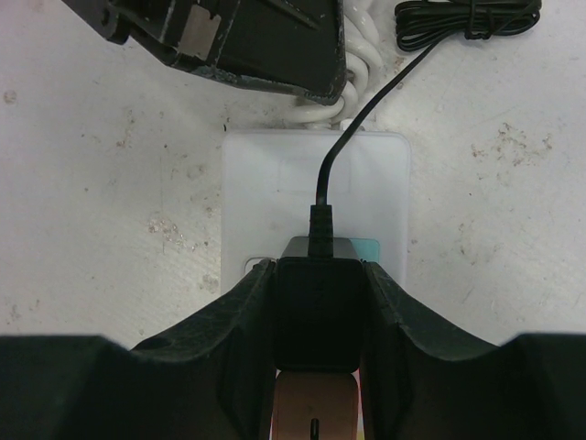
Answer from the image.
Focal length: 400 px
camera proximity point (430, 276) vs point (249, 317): point (249, 317)
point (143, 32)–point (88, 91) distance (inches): 5.3
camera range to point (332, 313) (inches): 4.6
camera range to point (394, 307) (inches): 3.7
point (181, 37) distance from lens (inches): 3.0
